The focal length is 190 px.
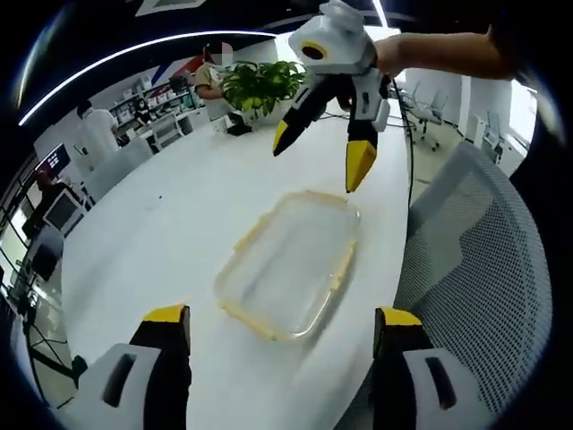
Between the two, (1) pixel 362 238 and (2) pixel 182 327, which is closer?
(2) pixel 182 327

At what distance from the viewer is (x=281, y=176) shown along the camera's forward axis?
42.7 cm

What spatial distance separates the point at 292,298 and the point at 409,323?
0.540ft

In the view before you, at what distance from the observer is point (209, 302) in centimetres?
22.8

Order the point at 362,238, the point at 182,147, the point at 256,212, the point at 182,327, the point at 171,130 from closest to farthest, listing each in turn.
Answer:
the point at 182,327 < the point at 362,238 < the point at 256,212 < the point at 182,147 < the point at 171,130

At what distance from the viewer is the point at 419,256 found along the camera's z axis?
9.47 inches

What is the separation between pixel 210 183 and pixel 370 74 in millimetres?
431

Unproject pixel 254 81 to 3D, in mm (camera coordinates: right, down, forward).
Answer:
(-115, -562, 601)

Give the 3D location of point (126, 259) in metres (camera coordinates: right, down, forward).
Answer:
(-0.347, 0.083, 0.307)

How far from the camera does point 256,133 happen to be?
27.81 inches

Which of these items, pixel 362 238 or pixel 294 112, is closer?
pixel 294 112

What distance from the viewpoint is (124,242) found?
35.0 centimetres

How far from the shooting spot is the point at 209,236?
1.056 ft

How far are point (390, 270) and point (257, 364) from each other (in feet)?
0.68

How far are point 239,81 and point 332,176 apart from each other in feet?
1.95

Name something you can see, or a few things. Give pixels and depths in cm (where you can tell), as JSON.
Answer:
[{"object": "clear plastic container", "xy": [288, 264]}, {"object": "white table", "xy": [179, 233], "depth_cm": 33.8}, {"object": "potted plant", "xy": [260, 85], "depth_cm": 61.2}, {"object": "grey mesh office chair", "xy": [474, 269]}]

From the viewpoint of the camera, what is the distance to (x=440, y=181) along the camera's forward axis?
0.22 m

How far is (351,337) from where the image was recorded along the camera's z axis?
175mm
